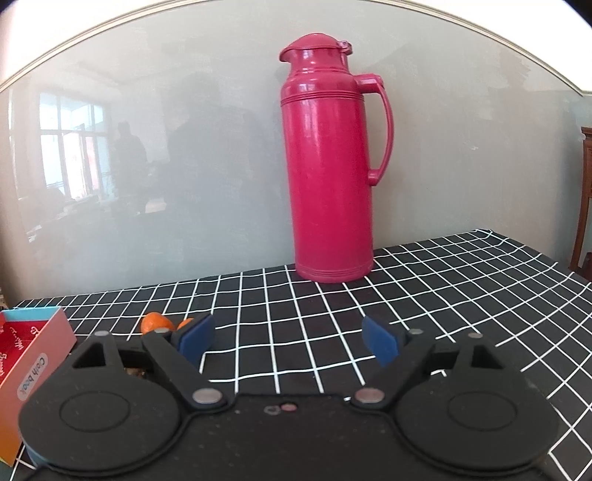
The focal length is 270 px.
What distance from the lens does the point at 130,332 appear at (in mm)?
328

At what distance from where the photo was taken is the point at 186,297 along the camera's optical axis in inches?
16.32

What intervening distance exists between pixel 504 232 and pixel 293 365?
705 mm

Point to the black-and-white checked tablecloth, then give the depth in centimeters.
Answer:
(444, 289), 35.6 centimeters

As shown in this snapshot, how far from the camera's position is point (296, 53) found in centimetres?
33.6

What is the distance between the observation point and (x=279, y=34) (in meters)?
0.389

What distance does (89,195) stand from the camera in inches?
16.93

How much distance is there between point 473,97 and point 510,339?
55.8 centimetres

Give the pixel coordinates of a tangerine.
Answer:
[156,322]

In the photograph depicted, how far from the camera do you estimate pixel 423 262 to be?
17.59 inches

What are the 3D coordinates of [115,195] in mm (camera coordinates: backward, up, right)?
(-442, 106, -330)

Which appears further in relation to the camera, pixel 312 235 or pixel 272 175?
pixel 272 175

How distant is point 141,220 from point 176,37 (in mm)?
360

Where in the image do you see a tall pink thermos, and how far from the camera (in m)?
(331, 163), 0.370 m

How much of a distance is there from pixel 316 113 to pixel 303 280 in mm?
255

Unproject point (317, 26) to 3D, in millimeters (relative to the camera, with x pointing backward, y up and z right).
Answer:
(-390, 428, 53)

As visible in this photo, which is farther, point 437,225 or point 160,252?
point 437,225

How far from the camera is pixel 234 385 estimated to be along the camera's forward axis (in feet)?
0.786

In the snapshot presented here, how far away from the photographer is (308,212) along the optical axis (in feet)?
1.336

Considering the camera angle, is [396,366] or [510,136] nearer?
[396,366]
